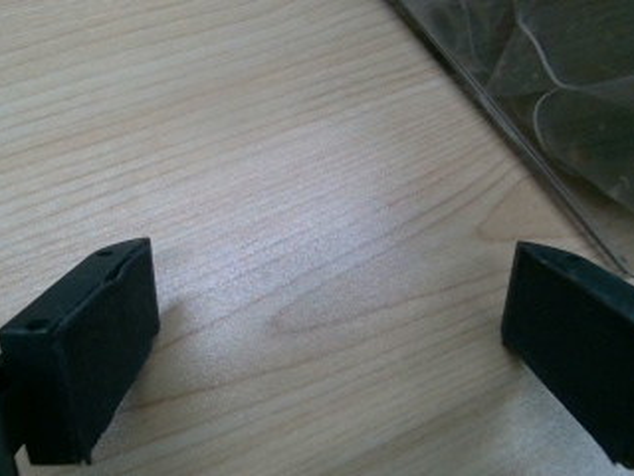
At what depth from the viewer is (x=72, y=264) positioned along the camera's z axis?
0.355ft

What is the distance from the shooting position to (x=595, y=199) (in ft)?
0.41

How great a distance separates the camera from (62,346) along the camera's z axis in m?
0.06

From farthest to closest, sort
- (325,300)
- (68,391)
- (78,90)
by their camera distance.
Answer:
(78,90)
(325,300)
(68,391)

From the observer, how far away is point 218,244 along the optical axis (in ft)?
0.38

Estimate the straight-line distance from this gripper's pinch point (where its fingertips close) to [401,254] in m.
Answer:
0.02

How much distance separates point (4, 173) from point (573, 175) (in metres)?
0.16

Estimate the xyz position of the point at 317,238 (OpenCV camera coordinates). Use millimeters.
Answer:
(0, 0, 117)

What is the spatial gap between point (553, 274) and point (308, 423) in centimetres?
5.9

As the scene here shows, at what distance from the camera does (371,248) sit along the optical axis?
11.7cm

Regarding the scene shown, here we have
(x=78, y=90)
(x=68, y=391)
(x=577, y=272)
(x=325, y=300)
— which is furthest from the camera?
(x=78, y=90)

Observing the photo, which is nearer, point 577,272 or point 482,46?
point 577,272

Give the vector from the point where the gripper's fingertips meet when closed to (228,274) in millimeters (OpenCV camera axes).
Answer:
(-25, 2, -3)

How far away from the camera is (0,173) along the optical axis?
4.68 inches

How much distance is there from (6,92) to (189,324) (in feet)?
0.34

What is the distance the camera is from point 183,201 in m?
0.12

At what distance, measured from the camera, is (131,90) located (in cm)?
13.7

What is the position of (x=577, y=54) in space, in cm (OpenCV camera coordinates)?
(6.7, -4.7, 11.4)

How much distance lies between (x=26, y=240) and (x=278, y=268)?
68 millimetres

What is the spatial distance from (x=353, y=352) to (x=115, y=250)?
59mm

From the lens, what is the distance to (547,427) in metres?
0.10

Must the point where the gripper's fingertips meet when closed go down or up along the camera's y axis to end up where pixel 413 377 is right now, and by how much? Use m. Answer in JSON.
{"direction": "down", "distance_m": 0.025}

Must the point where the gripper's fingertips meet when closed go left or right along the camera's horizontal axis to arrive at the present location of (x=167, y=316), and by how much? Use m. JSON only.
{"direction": "left", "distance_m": 0.040}

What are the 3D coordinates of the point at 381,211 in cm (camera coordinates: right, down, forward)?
(1.8, -0.8, 12.3)

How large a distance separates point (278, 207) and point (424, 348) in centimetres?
5.3

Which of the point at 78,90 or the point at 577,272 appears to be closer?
the point at 577,272

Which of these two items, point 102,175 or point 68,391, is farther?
point 102,175
